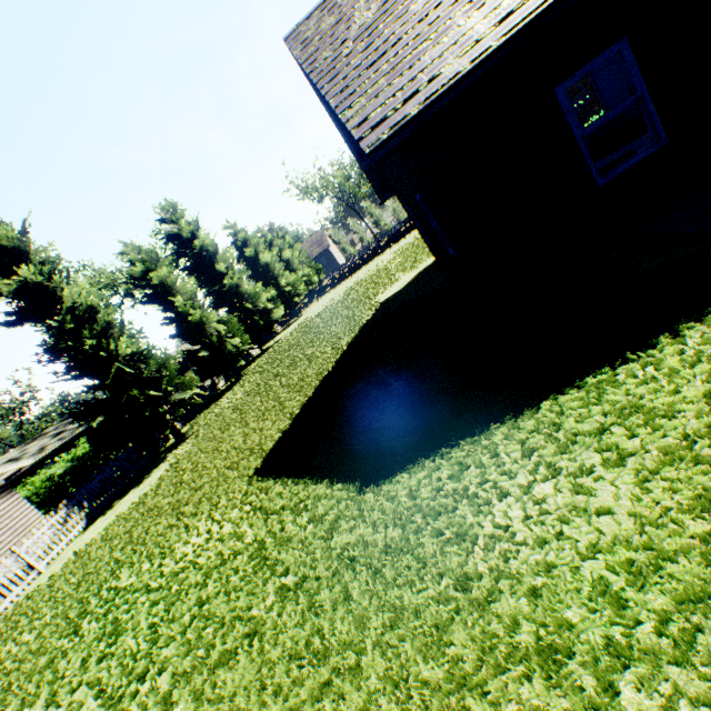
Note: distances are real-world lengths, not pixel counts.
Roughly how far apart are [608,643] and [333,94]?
8.29m

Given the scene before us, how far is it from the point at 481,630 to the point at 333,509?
234 cm

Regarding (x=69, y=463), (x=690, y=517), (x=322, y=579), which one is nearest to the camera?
(x=690, y=517)

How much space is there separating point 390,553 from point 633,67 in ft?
23.4

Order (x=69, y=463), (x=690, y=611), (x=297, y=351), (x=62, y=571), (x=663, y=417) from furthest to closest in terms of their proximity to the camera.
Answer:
1. (x=69, y=463)
2. (x=297, y=351)
3. (x=62, y=571)
4. (x=663, y=417)
5. (x=690, y=611)

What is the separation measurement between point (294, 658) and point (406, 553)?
4.06 ft

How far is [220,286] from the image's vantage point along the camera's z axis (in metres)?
28.0

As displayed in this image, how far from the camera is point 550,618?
2.16 metres

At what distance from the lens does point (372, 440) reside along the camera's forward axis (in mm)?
5180

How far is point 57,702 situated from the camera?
4.53 metres

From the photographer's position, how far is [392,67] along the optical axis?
239 inches

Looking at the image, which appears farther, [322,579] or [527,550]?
[322,579]

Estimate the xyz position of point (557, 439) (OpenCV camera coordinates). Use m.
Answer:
(1.81, 0.75, 3.19)

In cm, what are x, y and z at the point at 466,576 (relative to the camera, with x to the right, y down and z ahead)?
(82, 163, 263)

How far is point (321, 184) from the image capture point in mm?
69500

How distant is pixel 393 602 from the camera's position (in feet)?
9.25

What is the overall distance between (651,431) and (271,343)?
31354 millimetres

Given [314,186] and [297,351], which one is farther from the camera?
[314,186]

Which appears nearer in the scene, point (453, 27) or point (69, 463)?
point (453, 27)

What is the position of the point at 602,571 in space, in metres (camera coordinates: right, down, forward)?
(1.48, 1.29, 2.12)

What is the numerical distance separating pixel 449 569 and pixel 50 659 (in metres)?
7.17

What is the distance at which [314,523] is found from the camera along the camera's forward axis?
14.2 feet

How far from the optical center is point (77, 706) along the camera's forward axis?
4.37m
